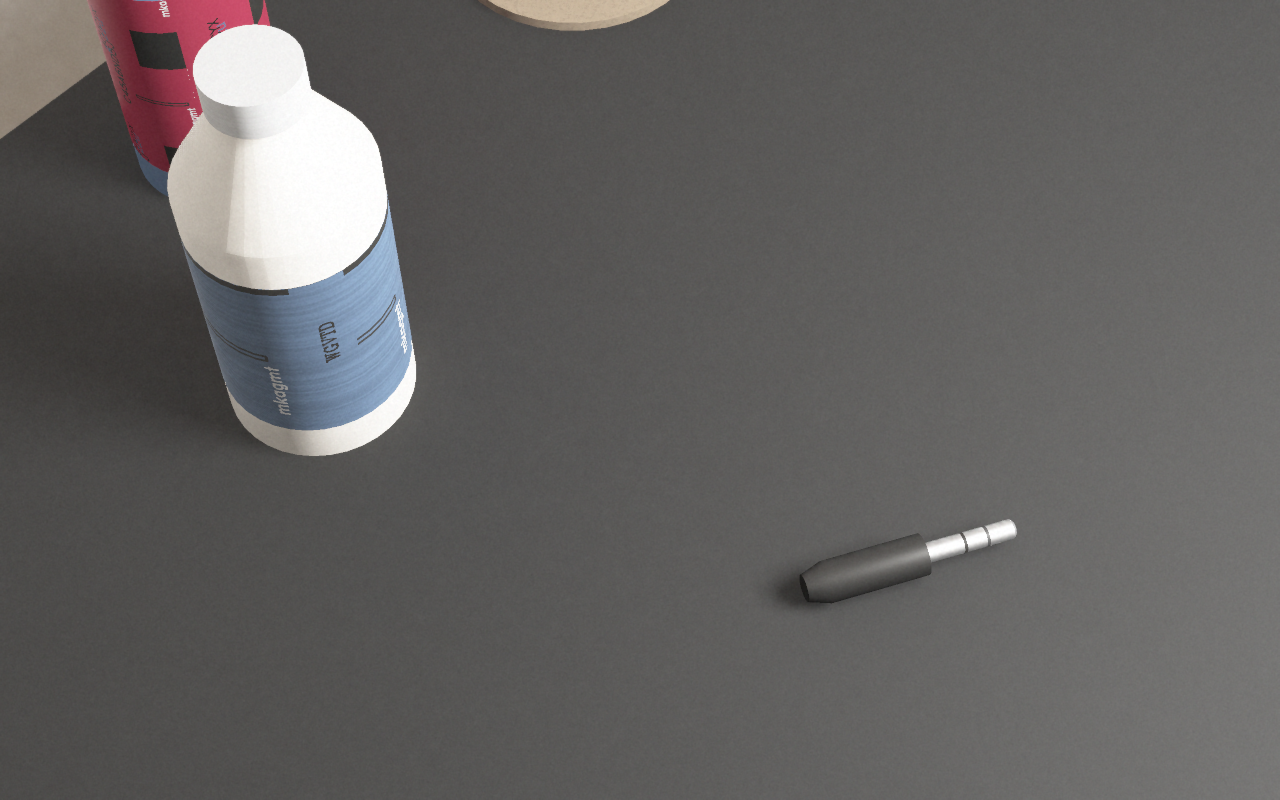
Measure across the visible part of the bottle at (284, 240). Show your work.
True span: about 6.0 cm
Endpoints: (188, 264), (390, 214)
Span in the image = sqrt((390 - 188)^2 + (264 - 214)^2) = 208 px
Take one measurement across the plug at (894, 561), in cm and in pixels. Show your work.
True span: about 7.0 cm
Endpoints: (801, 589), (1015, 527)
Span in the image = sqrt((1015 - 801)^2 + (589 - 527)^2) = 223 px
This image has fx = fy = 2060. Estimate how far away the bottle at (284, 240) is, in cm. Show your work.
Distance from the camera = focal length * true span / span in the image = 2060 * 6.0 / 208 = 59.4 cm
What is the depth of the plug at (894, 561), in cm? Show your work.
Distance from the camera = focal length * true span / span in the image = 2060 * 7.0 / 223 = 64.7 cm
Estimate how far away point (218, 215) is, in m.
0.573
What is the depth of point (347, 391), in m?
0.636
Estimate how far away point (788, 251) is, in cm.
70.6
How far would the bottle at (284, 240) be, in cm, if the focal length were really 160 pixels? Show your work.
Distance from the camera = focal length * true span / span in the image = 160 * 6.0 / 208 = 4.6 cm
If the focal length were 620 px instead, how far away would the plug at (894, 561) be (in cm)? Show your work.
Distance from the camera = focal length * true span / span in the image = 620 * 7.0 / 223 = 19.5 cm
